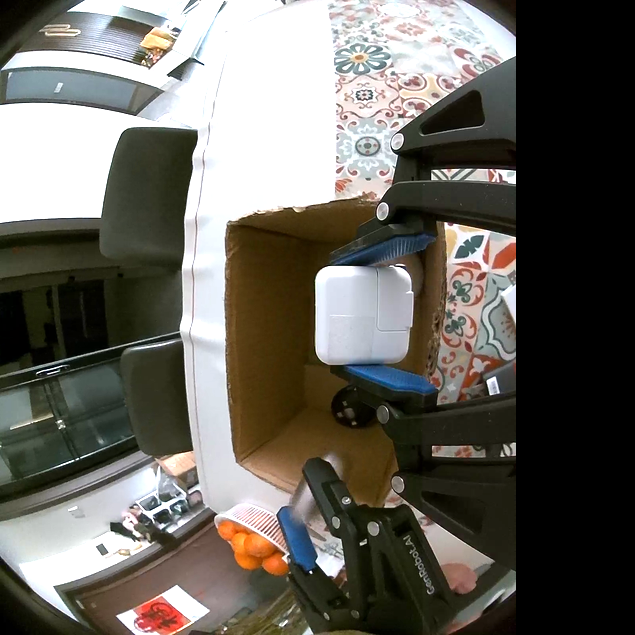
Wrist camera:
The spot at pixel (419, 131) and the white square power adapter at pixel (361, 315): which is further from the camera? white square power adapter at pixel (361, 315)
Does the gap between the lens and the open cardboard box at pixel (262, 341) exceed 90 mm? Yes
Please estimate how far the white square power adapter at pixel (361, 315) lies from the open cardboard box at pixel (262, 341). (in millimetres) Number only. 130
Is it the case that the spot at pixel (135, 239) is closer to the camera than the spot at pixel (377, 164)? No
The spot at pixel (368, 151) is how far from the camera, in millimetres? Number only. 237
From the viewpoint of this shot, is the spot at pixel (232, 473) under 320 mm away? No
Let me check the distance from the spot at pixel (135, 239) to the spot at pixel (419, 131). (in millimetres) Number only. 628
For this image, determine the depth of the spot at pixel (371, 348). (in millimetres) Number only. 98
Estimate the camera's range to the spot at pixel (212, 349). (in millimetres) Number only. 447
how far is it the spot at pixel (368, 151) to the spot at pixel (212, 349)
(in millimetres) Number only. 411
